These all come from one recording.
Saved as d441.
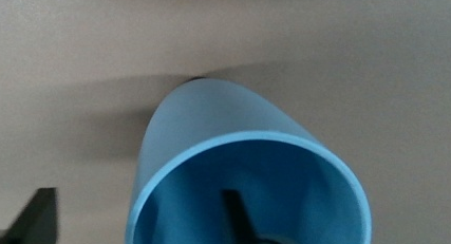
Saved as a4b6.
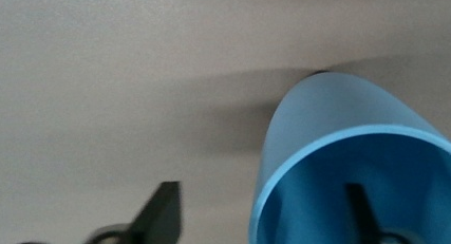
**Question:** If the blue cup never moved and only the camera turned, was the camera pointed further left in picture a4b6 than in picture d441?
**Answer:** Yes.

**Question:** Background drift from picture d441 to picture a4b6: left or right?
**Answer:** Right.

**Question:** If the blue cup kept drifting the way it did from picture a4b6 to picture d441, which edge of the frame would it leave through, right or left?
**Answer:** Left.

